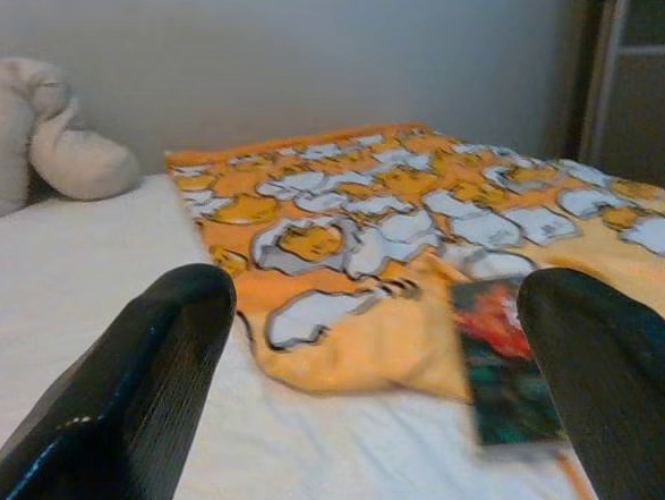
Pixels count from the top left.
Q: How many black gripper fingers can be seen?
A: two
Q: Is the spot at (310, 280) out past 0.3 m from the camera?
A: yes
Q: Find the real distance, not the image one, between the spot at (246, 388) and the book at (508, 374). Give it in m.
A: Somewhere around 0.240 m.
Q: From where the camera is, is the spot at (95, 349) the more distant one compared to the book at (508, 374)?
A: no
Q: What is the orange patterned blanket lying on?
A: a white bed
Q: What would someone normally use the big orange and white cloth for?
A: keeping warm in bed
